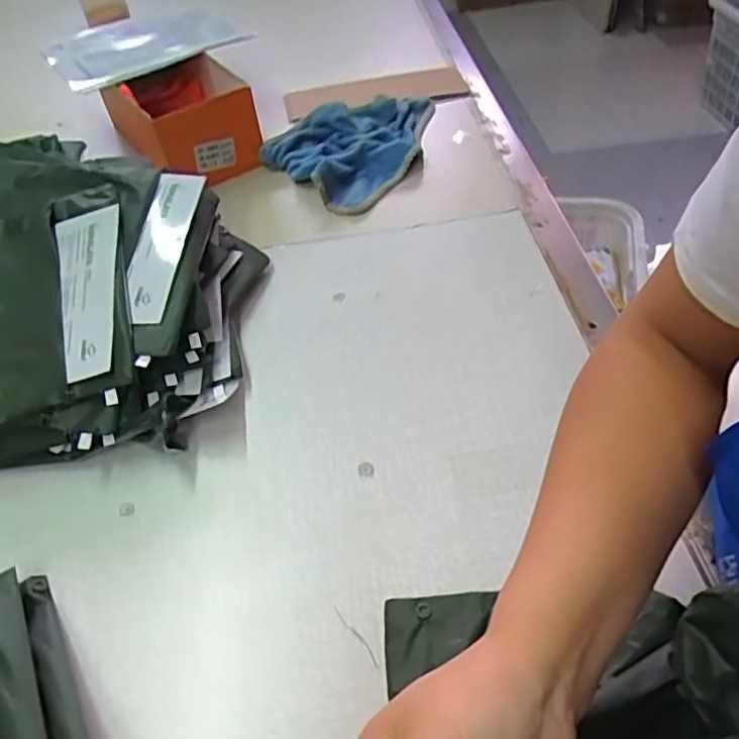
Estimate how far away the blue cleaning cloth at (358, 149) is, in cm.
98.6
